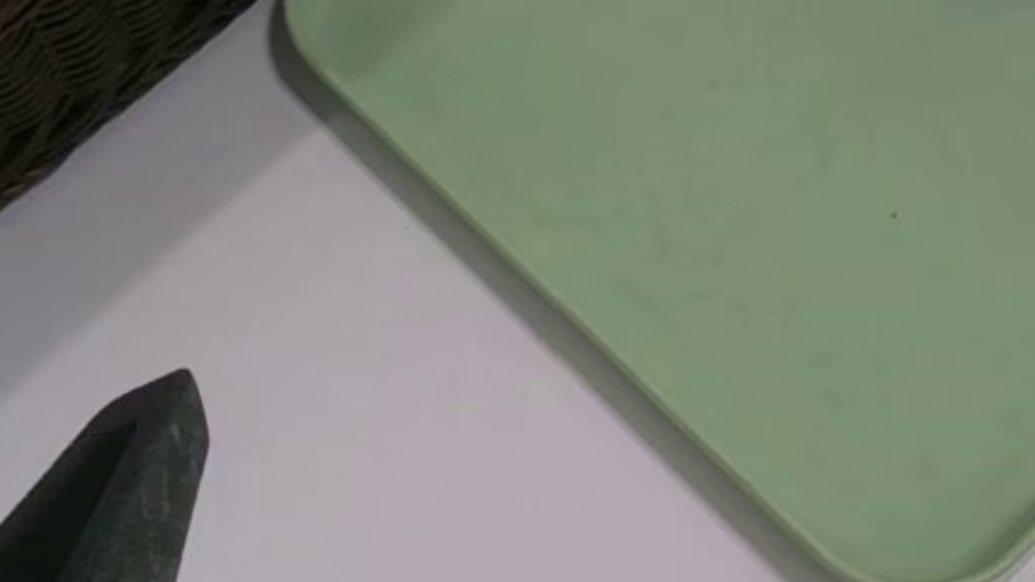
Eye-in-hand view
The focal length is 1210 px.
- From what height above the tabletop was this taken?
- 30.2 cm
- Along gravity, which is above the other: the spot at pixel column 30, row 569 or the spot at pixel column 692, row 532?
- the spot at pixel column 30, row 569
